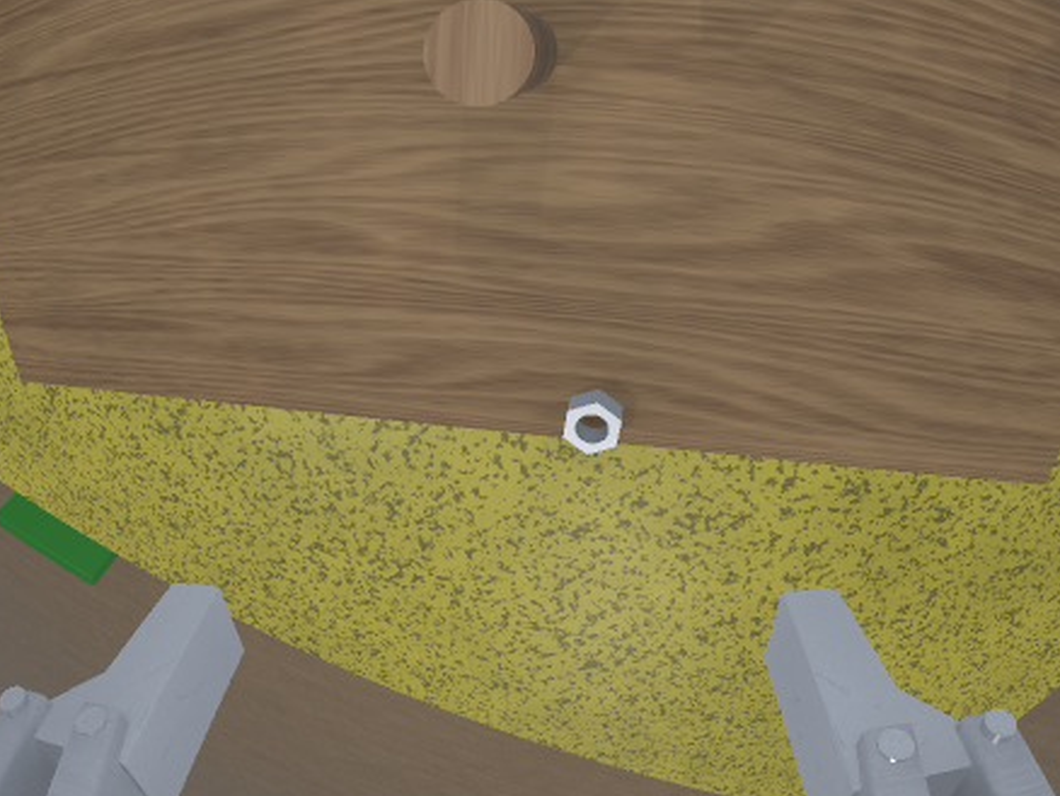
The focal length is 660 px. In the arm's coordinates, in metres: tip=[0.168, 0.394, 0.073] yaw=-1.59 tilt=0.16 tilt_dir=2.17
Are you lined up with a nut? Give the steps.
Nut: at (586, 434)
Spot straight below the gripper: (584, 283)
Offset right in the image ≈ 0.002 m
Offset up in the image ≈ -0.056 m
Image right, in the arm's axes = (cos(yaw), sin(yaw)) = (cos(-1.59), sin(-1.59)) = (-0.019, -1.000)
Image up, in the arm's axes = (-sin(yaw), cos(yaw)) = (1.000, -0.019)
Move = offset right × image right + offset up × image up = 0.002 × (-0.019, -1.000) + (-0.056) × (1.000, -0.019) = (-0.056, -0.001) m
Goal = tip + move = (0.168, 0.394) + (-0.056, -0.001) = (0.112, 0.393) m
Length of the move = √((-0.056)² + (-0.001)²) = 0.056 m
Lined up (within 0.02 m)? 0.056 ≥ 0.02, so no
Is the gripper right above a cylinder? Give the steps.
Cylinder: at (487, 52)
Spot straight below the gripper: (584, 283)
Offset right in the image ≈ -0.019 m
Offset up in the image ≈ 0.076 m
Image right, in the arm's axes = (cos(yaw), sin(yaw)) = (cos(-1.59), sin(-1.59)) = (-0.019, -1.000)
Image up, in the arm's axes = (-sin(yaw), cos(yaw)) = (1.000, -0.019)
Move = offset right × image right + offset up × image up = -0.019 × (-0.019, -1.000) + 0.076 × (1.000, -0.019) = (0.076, 0.018) m
Goal = tip + move = (0.168, 0.394) + (0.076, 0.018) = (0.244, 0.412) m
Length of the move = √(0.076² + 0.018²) = 0.078 m
Lined up (within 0.02 m)? 0.078 ≥ 0.02, so no
